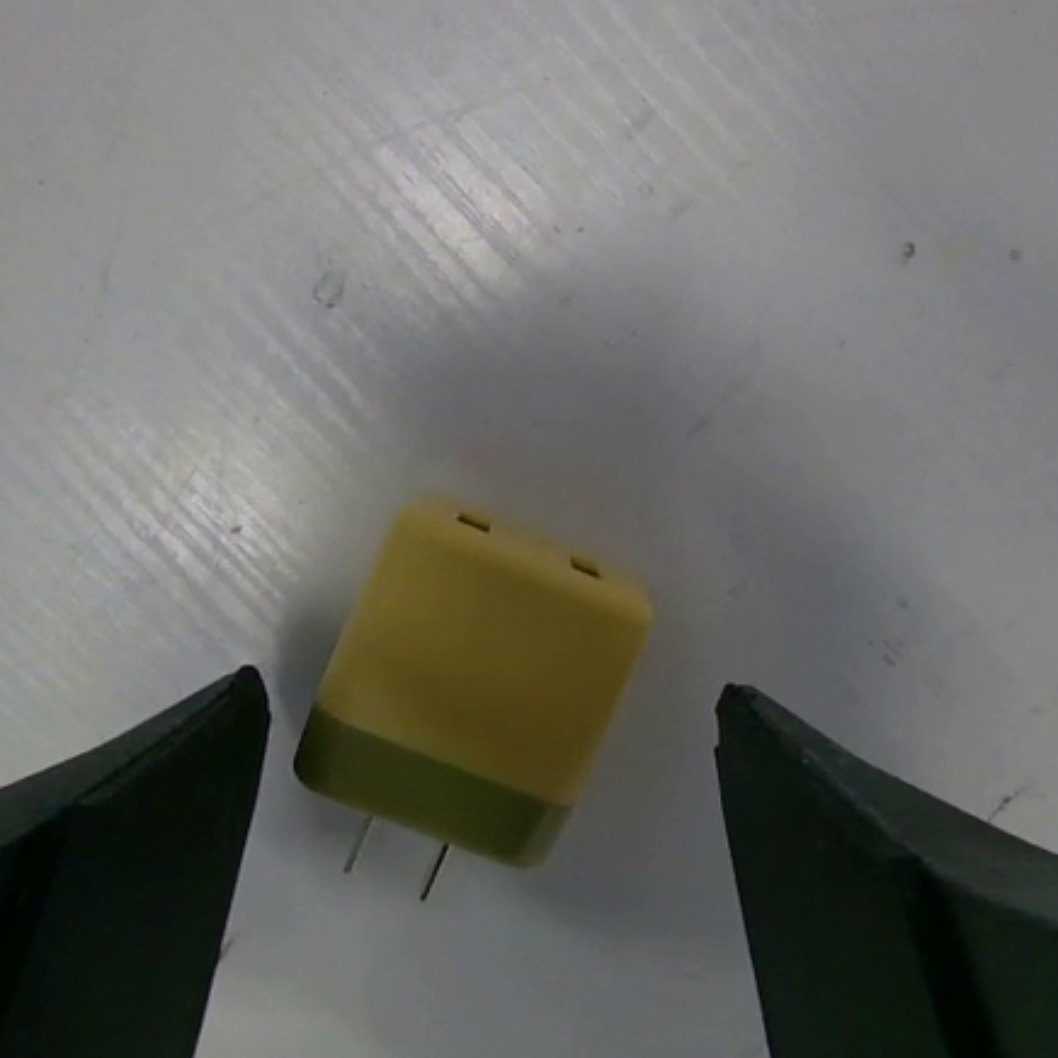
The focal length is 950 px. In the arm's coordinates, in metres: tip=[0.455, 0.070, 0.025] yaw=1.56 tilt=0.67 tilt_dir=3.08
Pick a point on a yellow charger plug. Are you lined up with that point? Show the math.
Yellow charger plug: pixel (491, 641)
Where the gripper would land, going straight down: (490, 701)
Error right in the image ≈ 0.000 m
Error up in the image ≈ 0.013 m
Image right, in the arm's axes = (cos(yaw), sin(yaw)) = (cos(1.56), sin(1.56)) = (0.011, 1.000)
Image up, in the arm's axes = (-sin(yaw), cos(yaw)) = (-1.000, 0.011)
Move = error right × image right + error up × image up = 0.000 × (0.011, 1.000) + 0.013 × (-1.000, 0.011) = (-0.013, 0.000) m
Goal = tip + move = (0.455, 0.070) + (-0.013, 0.000) = (0.442, 0.070) m
Distance to move = √((-0.013)² + 0.000²) = 0.013 m
Lined up (within 0.02 m)? 0.013 < 0.02, so yes
